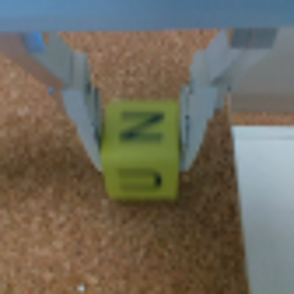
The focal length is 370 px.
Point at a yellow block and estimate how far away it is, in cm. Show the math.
Location: (141, 148)
Opposite edges: (103, 150), (176, 150)
Size in the image = 176 - 103 = 73 px
Physical size ≈ 3.7 cm
Depth = focal length * physical size / size in the image = 370 * 3.7 / 73 = 18.8 cm
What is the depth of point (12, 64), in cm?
25.6
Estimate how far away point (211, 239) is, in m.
0.188
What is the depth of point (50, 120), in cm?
23.0
